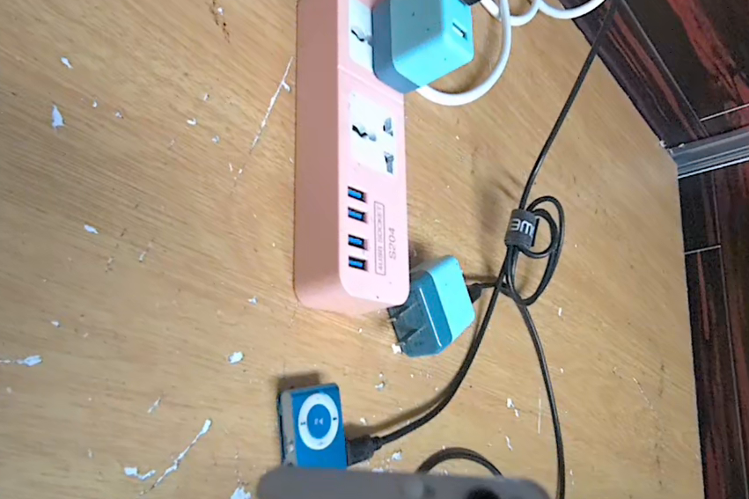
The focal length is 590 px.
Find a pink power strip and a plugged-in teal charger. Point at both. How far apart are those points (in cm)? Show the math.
Pink power strip: at (350, 113), depth ≈ 28.6 cm
Plugged-in teal charger: at (421, 25), depth ≈ 28.6 cm
Difference across the image ≈ 5.2 cm
Depth difference = 28.6 − 28.6 = 0.0 cm
Total distance = √(difference across the image² + depth difference²) = √(5.2² + 0.0²) = 5.2 cm
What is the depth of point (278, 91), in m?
0.292
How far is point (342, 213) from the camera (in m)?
0.270
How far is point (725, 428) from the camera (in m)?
0.732
